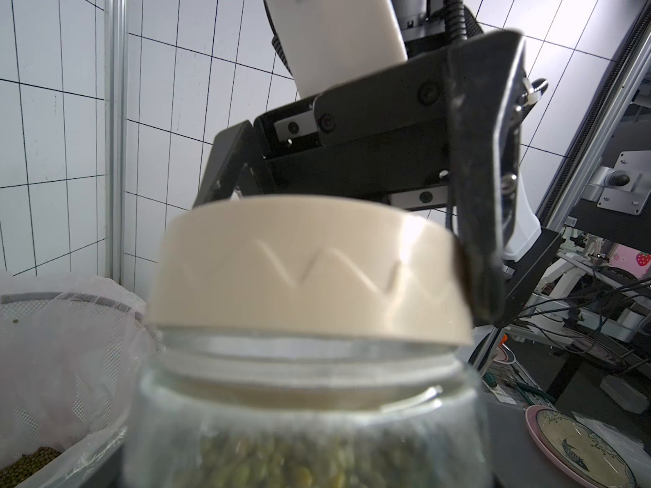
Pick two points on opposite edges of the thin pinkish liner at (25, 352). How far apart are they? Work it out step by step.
Physical size ≈ 22.0 cm
Endpoints: (25, 277), (25, 455)
Apparent size = 455 − 277 = 178 px
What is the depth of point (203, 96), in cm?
61.4
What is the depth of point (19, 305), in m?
0.29
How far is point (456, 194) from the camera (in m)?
0.07
